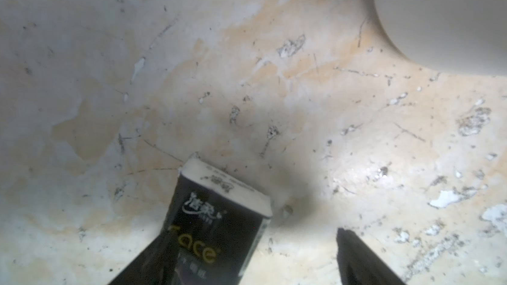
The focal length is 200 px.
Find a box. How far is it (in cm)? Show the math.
Location: (218, 214)
Edge pixels: (165, 219), (249, 260)
Apparent size = √((249 - 165)² + (260 - 219)²) = 93 px
Actual size ≈ 4.3 cm
Distance = focal length × actual size / apparent size = 200 × 4.3 / 93 = 9.2 cm
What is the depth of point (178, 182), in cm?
9.2
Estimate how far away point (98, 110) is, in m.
0.11
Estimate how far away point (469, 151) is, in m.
0.10
